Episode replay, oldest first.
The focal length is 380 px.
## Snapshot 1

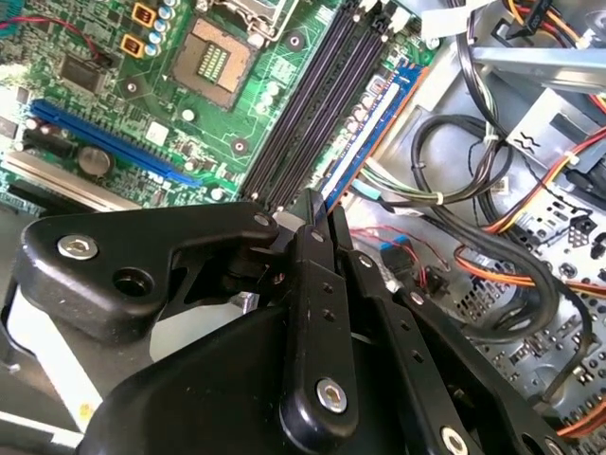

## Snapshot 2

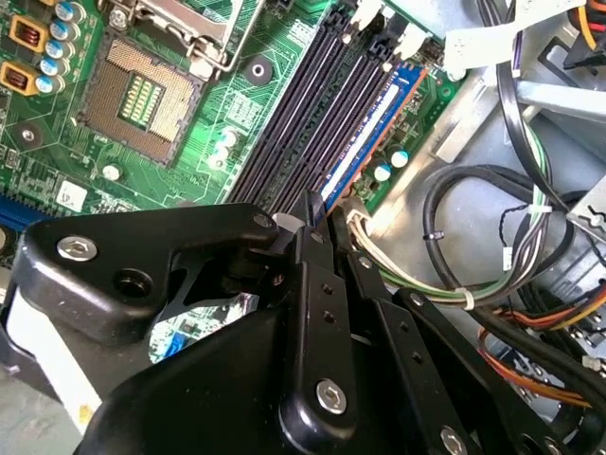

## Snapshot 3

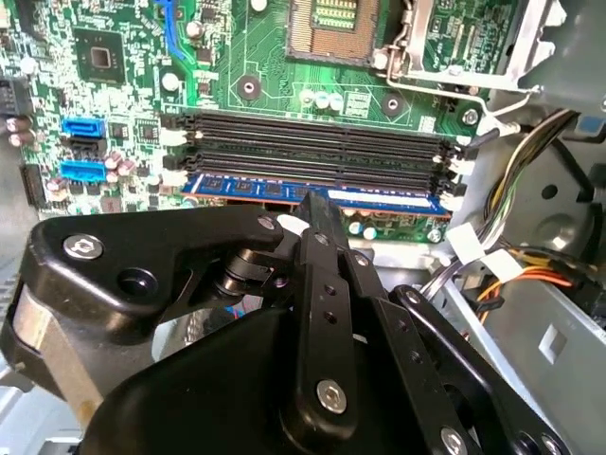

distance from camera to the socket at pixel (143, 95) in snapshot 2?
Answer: I'd estimate 15.9 cm.
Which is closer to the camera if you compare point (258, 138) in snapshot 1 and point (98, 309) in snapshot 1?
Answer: Point (98, 309) in snapshot 1 is closer to the camera.
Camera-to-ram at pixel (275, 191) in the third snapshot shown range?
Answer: Around 19.0 cm.
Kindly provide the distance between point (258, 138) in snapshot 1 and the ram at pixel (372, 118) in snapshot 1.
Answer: My estimate is 7.7 cm.
